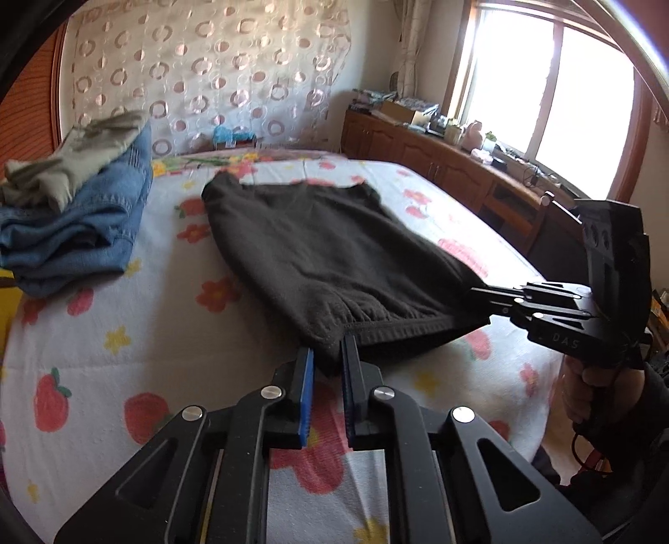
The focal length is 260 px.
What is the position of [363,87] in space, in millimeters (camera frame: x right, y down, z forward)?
(295, -1670, 1736)

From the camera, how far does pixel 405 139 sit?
58.21 inches

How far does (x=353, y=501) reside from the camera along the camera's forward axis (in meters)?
0.098

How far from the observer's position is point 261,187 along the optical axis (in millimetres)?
297

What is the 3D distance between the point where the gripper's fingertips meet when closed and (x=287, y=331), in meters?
0.050

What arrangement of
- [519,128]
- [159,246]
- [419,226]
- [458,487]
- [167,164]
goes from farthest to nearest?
[519,128], [167,164], [419,226], [159,246], [458,487]

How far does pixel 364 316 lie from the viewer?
0.517 ft

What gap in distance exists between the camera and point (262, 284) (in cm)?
16.2

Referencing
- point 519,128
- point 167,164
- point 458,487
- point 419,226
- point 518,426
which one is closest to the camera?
point 458,487

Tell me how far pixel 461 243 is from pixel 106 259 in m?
0.402

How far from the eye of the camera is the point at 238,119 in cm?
155.6

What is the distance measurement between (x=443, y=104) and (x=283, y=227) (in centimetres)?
204.0

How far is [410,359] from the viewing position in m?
0.172

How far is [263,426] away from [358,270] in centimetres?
16.0

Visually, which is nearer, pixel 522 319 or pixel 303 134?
pixel 522 319

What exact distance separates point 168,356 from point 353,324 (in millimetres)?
120

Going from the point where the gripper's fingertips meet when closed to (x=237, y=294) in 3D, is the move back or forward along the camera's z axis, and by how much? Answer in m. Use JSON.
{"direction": "forward", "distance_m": 0.057}

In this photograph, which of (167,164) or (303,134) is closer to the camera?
(167,164)

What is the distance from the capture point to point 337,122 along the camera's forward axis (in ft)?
6.232

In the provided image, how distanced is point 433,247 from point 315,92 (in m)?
2.042

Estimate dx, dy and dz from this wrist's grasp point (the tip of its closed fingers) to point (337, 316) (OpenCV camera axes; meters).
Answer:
(0.006, -0.015, 0.021)

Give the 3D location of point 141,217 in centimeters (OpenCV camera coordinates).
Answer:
(-20.5, -7.2, 22.3)

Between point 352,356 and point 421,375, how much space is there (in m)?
0.092

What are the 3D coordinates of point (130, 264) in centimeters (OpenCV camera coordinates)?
(-18.1, -1.7, 18.6)

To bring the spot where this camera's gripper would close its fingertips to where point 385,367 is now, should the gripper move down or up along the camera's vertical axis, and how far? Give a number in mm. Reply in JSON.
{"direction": "down", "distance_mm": 22}

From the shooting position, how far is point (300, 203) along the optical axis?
10.94 inches
